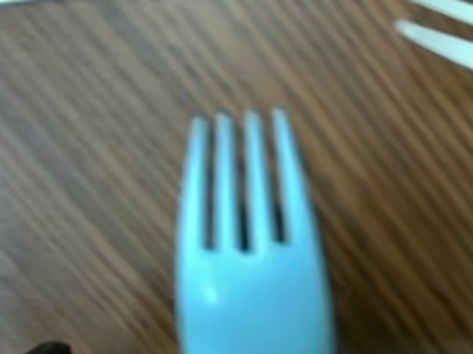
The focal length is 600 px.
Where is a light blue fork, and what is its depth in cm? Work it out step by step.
Position in the image: (254, 309)
Edges: (178, 309), (329, 296)
Size in pixels = sqrt((329 - 178)^2 + (309 - 296)^2) = 152 px
True size: about 2.7 cm
Distance from the camera = focal length * true size / size in pixels = 600 * 2.7 / 152 = 10.7 cm
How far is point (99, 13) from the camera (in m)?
0.110
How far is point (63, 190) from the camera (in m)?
0.111
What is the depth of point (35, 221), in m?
0.112
